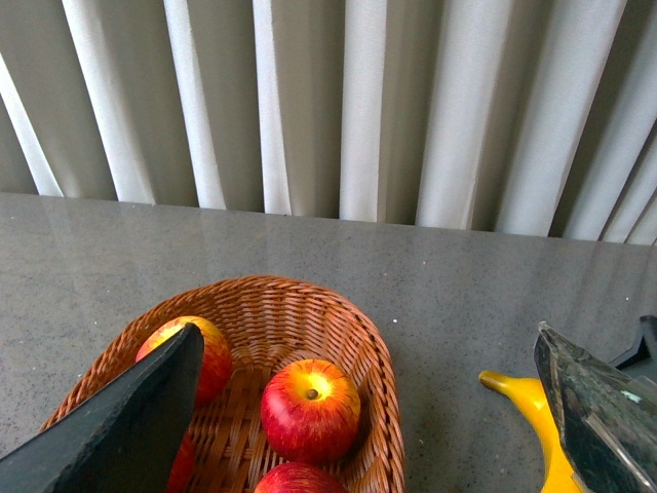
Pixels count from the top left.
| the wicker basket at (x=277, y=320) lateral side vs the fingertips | left |
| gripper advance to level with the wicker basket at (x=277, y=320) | 9.9 in |
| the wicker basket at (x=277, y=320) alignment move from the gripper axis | left: 2.4 in / down: 8.0 in |
